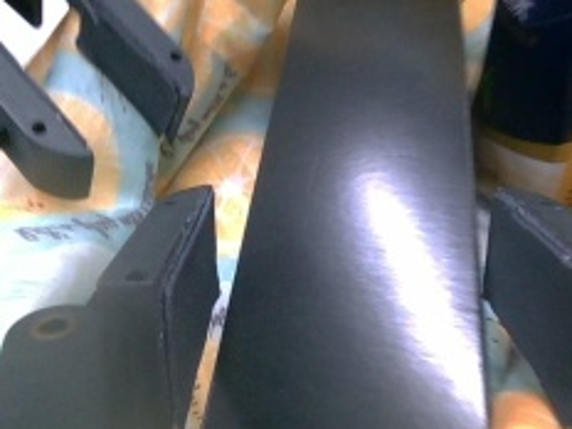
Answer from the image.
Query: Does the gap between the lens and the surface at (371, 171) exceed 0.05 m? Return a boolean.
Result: true
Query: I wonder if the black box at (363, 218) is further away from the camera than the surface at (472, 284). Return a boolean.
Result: true
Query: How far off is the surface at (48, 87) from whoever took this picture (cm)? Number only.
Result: 14.3
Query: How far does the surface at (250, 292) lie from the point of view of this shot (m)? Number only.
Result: 0.103
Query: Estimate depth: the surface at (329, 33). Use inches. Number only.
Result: 5.8
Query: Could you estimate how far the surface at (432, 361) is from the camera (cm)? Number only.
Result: 9.5
